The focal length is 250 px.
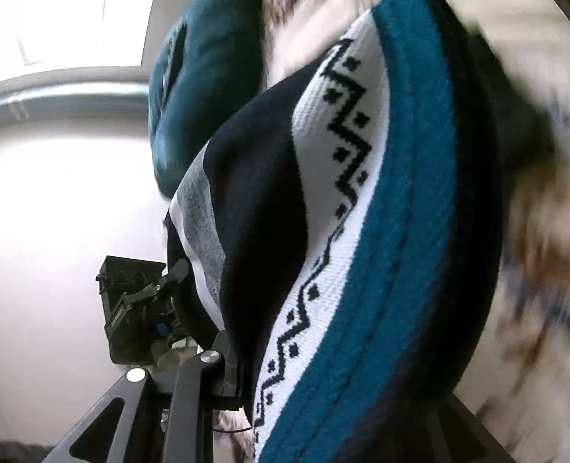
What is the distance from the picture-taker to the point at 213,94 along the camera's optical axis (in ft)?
1.35

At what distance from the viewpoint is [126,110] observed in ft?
4.73

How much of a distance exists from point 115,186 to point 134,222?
32.9cm

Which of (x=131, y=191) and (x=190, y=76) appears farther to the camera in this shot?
(x=131, y=191)

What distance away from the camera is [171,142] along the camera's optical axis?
436 millimetres

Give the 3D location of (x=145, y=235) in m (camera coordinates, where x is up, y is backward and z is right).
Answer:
(-0.017, -1.653, -1.062)

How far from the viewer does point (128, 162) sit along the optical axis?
160.3 centimetres

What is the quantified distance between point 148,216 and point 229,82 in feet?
5.14

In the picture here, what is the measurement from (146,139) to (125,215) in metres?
0.66

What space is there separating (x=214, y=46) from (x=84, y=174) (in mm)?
1690

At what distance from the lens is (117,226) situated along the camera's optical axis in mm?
1525

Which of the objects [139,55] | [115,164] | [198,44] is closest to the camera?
[198,44]

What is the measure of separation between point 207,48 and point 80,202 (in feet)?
5.42

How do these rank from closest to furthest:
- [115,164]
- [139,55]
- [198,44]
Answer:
[198,44] < [139,55] < [115,164]

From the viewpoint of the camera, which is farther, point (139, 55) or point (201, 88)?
point (139, 55)

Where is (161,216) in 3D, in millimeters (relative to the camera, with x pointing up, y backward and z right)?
(123, -1729, -960)

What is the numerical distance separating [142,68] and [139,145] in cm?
64.8

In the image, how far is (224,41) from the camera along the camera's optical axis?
40.3 centimetres

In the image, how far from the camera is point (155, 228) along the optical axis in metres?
1.71

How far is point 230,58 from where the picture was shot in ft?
1.36

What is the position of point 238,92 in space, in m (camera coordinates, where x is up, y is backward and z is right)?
(0.288, -0.442, -0.092)

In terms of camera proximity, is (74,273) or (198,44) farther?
(74,273)

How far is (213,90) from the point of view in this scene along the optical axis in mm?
410
